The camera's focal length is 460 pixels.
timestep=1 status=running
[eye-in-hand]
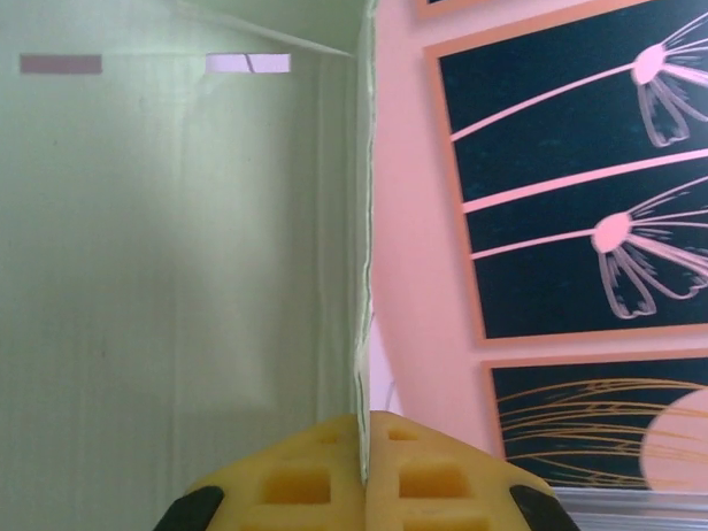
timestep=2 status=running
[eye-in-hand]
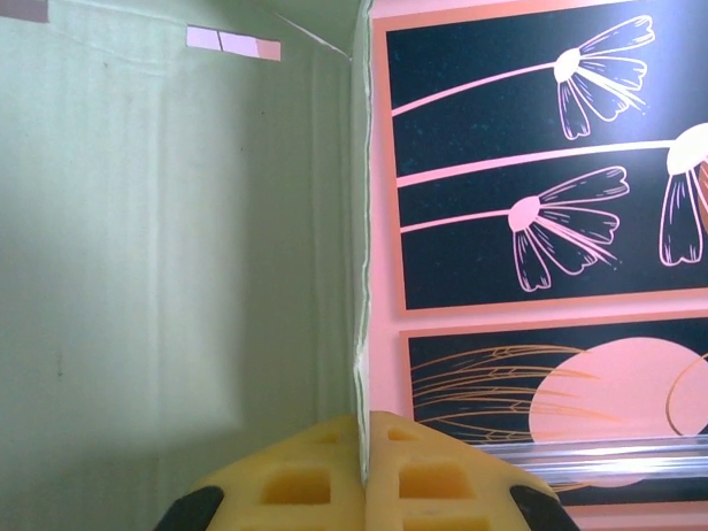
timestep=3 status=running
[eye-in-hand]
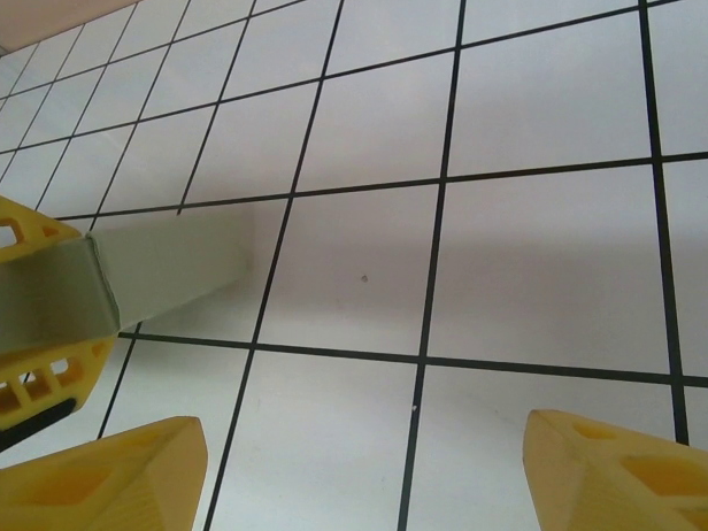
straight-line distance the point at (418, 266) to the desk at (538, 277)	5.8 cm.
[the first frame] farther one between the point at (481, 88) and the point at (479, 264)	The point at (479, 264).
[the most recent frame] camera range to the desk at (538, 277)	20.7 cm.
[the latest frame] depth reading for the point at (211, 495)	22.9 cm.
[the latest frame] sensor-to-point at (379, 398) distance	21.4 cm.
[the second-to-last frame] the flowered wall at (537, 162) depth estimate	46.7 cm.
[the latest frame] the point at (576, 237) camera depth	20.7 cm.
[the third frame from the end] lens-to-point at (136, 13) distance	12.7 cm.
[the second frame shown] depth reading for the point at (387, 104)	44.3 cm.
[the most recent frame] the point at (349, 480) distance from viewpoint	20.4 cm.
